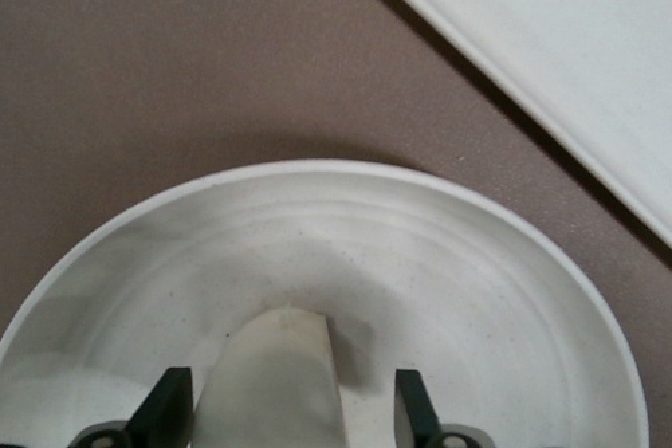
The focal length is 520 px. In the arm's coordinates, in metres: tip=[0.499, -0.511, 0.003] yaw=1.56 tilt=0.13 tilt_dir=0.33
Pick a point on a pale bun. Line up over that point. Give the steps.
Pale bun: pixel (274, 419)
Where the gripper would land: (292, 412)
Error right in the picture ~ -0.003 m
Error up in the picture ~ 0.017 m
Picture right, in the arm's axes = (cos(yaw), sin(yaw)) = (cos(1.56), sin(1.56)) = (0.011, 1.000)
Picture up, in the arm's axes = (-sin(yaw), cos(yaw)) = (-1.000, 0.011)
Move = error right * picture right + error up * picture up = -0.003 * (0.011, 1.000) + 0.017 * (-1.000, 0.011) = (-0.017, -0.003) m
Target = tip + move = (0.499, -0.511) + (-0.017, -0.003) = (0.482, -0.514) m
Length of the move = sqrt((-0.017)**2 + (-0.003)**2) = 0.017 m
Lined up before the move (within 0.02 m)? 0.017 < 0.02, so yes
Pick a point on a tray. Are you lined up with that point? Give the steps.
Tray: pixel (589, 38)
Where the gripper would land: (292, 412)
Error right in the picture ~ 0.087 m
Error up in the picture ~ 0.112 m
Picture right, in the arm's axes = (cos(yaw), sin(yaw)) = (cos(1.56), sin(1.56)) = (0.011, 1.000)
Picture up, in the arm's axes = (-sin(yaw), cos(yaw)) = (-1.000, 0.011)
Move = error right * picture right + error up * picture up = 0.087 * (0.011, 1.000) + 0.112 * (-1.000, 0.011) = (-0.111, 0.088) m
Target = tip + move = (0.499, -0.511) + (-0.111, 0.088) = (0.388, -0.423) m
Length of the move = sqrt((-0.111)**2 + 0.088**2) = 0.142 m
Lined up (within 0.02 m)? 0.142 >= 0.02, so no
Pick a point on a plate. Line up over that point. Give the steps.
Plate: pixel (428, 252)
Where the gripper would land: (292, 412)
Error right in the picture ~ 0.041 m
Error up in the picture ~ 0.051 m
Picture right, in the arm's axes = (cos(yaw), sin(yaw)) = (cos(1.56), sin(1.56)) = (0.011, 1.000)
Picture up, in the arm's axes = (-sin(yaw), cos(yaw)) = (-1.000, 0.011)
Move = error right * picture right + error up * picture up = 0.041 * (0.011, 1.000) + 0.051 * (-1.000, 0.011) = (-0.051, 0.042) m
Target = tip + move = (0.499, -0.511) + (-0.051, 0.042) = (0.448, -0.469) m
Length of the move = sqrt((-0.051)**2 + 0.042**2) = 0.066 m
Lined up before the move (within 0.02 m)? 0.066 >= 0.02, so no
